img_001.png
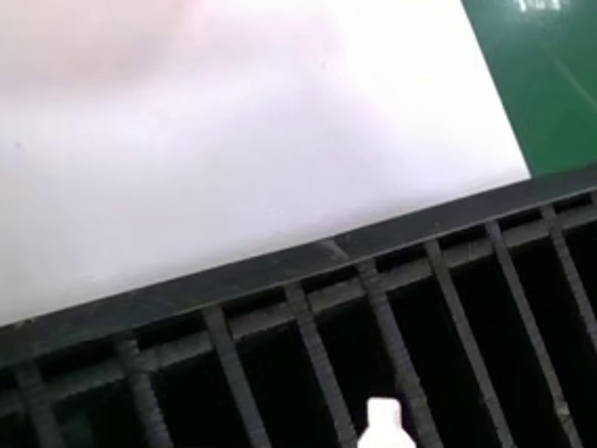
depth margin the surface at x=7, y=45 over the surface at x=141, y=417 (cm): 15.3
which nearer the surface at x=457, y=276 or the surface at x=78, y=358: surface at x=78, y=358
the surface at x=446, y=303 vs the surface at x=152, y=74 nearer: surface at x=446, y=303
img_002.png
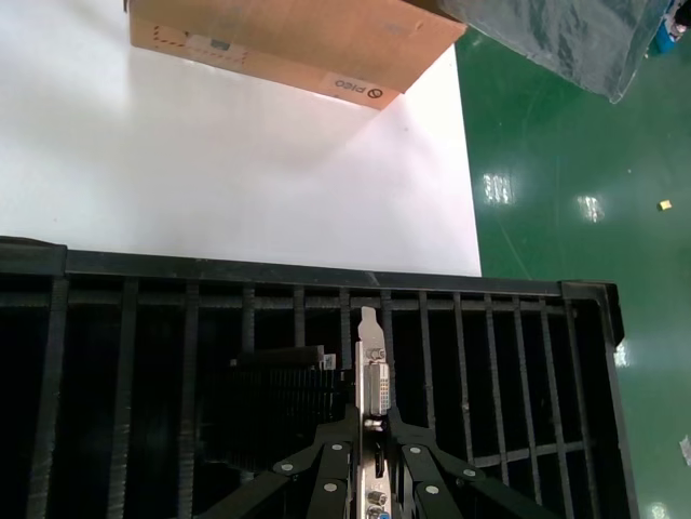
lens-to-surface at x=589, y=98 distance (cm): 210.3
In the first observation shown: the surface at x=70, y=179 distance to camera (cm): 46.6
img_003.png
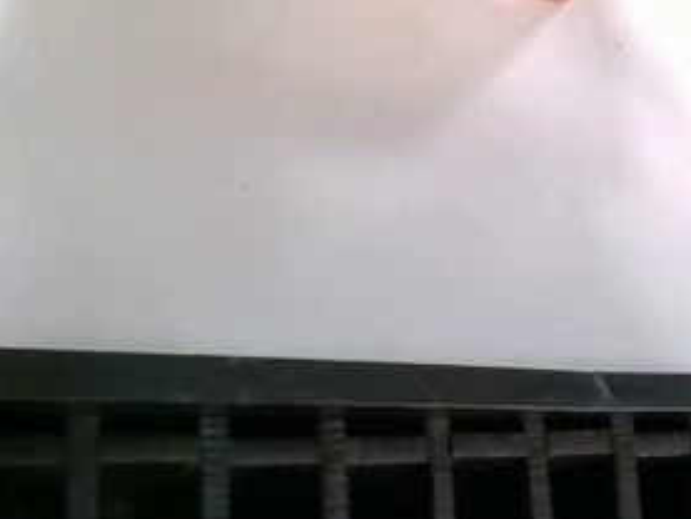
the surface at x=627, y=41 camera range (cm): 58.8
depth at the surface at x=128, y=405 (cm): 28.1
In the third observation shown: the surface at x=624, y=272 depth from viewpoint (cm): 53.6
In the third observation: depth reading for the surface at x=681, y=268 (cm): 55.3
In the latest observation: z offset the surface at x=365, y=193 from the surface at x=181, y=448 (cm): 19.0
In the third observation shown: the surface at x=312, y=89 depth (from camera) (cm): 49.5
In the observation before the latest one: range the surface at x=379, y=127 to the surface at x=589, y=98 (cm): 205.0
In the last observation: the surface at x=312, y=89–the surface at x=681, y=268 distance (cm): 23.5
